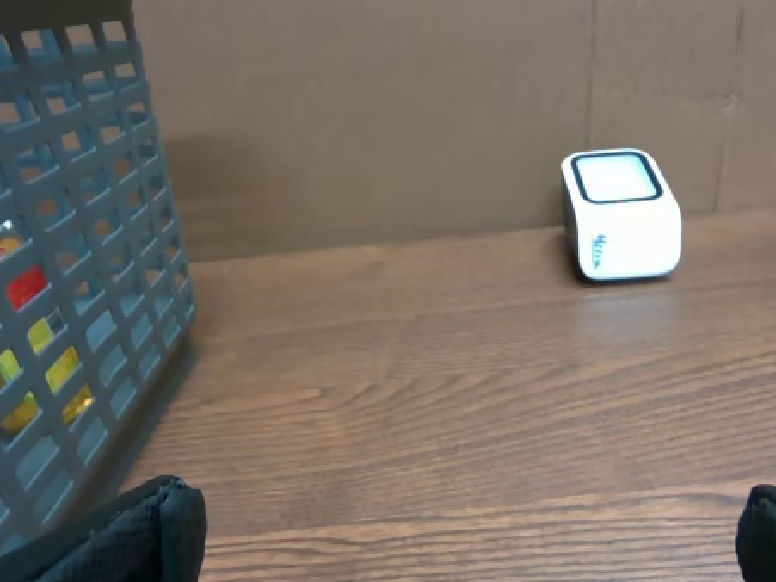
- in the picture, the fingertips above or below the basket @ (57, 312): below
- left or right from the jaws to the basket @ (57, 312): left
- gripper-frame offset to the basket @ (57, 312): left: 7.9 inches, down: 1.9 inches and forward: 6.8 inches
